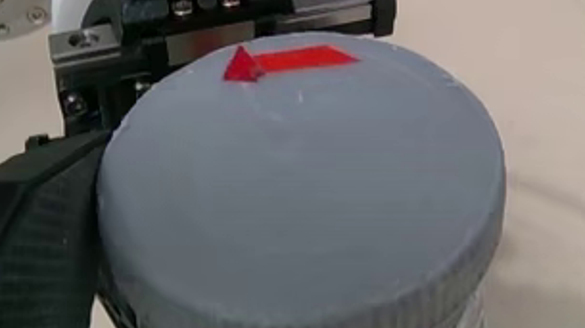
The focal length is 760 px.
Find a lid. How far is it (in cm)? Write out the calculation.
Location: (300, 217)
Edge pixels: (98, 201), (503, 201)
Size in pixels = 503 - 98 = 405 px
Actual size: about 4.7 cm
Depth = focal length * actual size / size in pixels = 760 * 4.7 / 405 = 8.8 cm
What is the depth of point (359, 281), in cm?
7.8
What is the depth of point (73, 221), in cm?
8.4
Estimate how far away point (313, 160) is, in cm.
9.1
